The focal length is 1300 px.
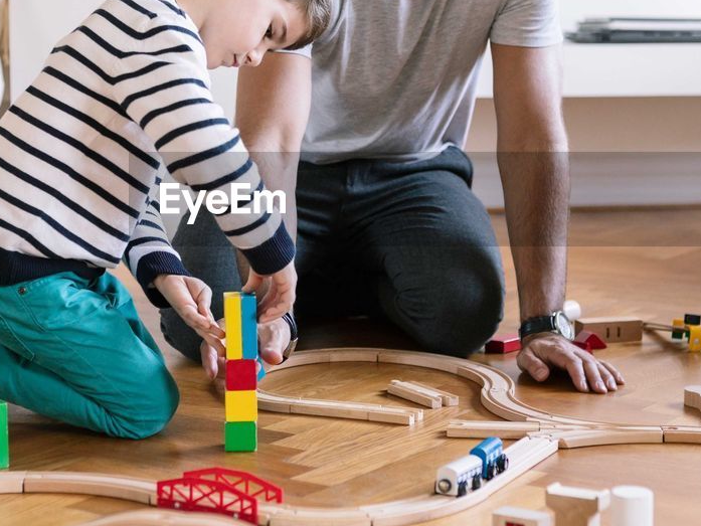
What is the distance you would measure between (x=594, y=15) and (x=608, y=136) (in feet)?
1.06

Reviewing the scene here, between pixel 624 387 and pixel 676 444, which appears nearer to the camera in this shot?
pixel 676 444

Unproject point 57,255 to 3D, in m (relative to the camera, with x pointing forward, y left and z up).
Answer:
(1.44, 0.33, 0.01)

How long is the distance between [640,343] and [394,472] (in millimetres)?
771

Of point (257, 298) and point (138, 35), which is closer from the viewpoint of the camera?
point (138, 35)

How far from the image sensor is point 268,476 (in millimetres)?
1342

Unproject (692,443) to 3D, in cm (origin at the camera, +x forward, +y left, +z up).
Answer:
(147, -38, -20)

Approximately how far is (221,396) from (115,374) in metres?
0.24

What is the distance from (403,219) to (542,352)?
31 centimetres

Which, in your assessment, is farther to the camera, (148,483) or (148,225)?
(148,225)

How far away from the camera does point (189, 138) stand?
1.33 meters

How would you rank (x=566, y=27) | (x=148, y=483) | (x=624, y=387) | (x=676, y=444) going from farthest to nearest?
(x=566, y=27) > (x=624, y=387) > (x=676, y=444) > (x=148, y=483)

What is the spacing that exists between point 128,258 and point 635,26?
75.3 inches

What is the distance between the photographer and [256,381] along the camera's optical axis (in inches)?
59.0

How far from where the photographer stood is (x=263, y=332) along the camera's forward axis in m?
1.68

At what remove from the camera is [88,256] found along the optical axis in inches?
57.5

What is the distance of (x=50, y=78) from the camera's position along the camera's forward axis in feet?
4.65

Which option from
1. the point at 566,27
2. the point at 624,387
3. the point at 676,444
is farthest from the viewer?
the point at 566,27

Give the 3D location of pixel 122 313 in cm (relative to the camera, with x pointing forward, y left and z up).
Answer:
(154, 27, -6)

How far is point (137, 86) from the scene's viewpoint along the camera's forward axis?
1.36m

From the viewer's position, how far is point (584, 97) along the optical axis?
328 centimetres

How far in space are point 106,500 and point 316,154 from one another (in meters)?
0.82

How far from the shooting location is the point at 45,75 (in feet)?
4.68
